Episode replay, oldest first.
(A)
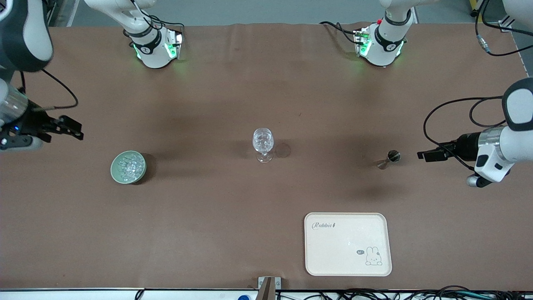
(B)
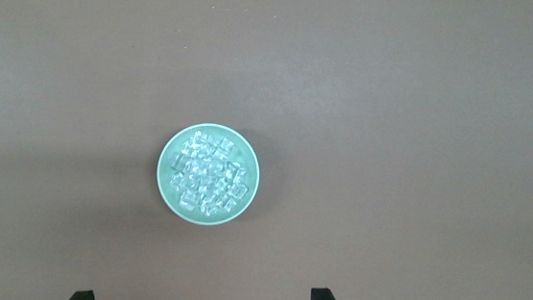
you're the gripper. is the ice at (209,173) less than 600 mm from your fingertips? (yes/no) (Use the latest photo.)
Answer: Yes.
